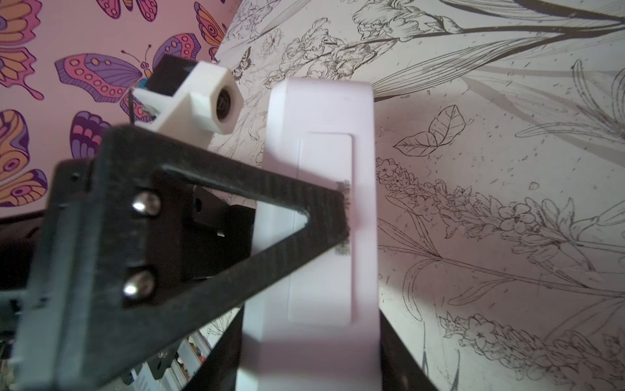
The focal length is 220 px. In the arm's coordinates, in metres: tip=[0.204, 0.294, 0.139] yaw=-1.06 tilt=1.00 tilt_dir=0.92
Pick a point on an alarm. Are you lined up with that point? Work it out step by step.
Alarm: pixel (324, 287)
Going straight down, the gripper lands at: (308, 317)
Gap right in the image: about 0.018 m
Gap up in the image: about 0.010 m
Image right, in the arm's axes = (cos(yaw), sin(yaw)) = (cos(-1.06), sin(-1.06)) = (0.489, -0.872)
Image up, in the arm's axes = (-sin(yaw), cos(yaw)) = (0.872, 0.489)
Move = gap right * image right + gap up * image up = 0.018 * (0.489, -0.872) + 0.010 * (0.872, 0.489) = (0.018, -0.011) m
New position = tip + move = (0.204, 0.294) + (0.018, -0.011) = (0.222, 0.283) m
Length of the move = sqrt(0.018^2 + (-0.011)^2) = 0.021 m
Lined up (within 0.02 m)? 0.021 >= 0.02, so no
